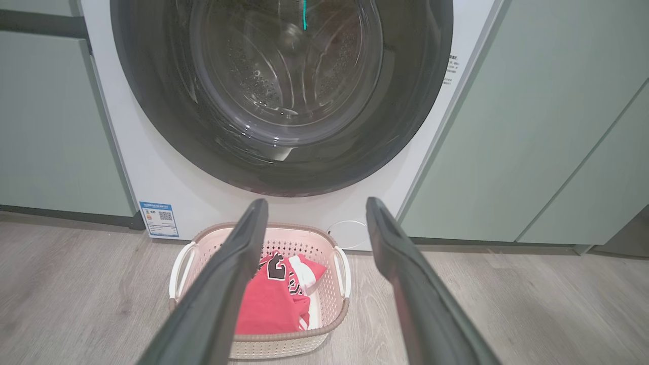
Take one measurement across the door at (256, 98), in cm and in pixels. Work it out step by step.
Actual size ≈ 48.2 cm
Edges: (136, 98), (435, 98)
Apparent size = 435 - 136 = 299 px
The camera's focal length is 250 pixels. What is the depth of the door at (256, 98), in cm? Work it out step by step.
Distance = focal length · actual size / apparent size = 250 · 48.2 / 299 = 40.3 cm
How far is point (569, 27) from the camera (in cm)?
40.5
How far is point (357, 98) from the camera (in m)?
0.45
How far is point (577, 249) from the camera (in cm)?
94.5
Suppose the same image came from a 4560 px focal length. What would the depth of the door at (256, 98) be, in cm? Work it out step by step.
Distance = focal length · actual size / apparent size = 4560 · 48.2 / 299 = 735.1 cm
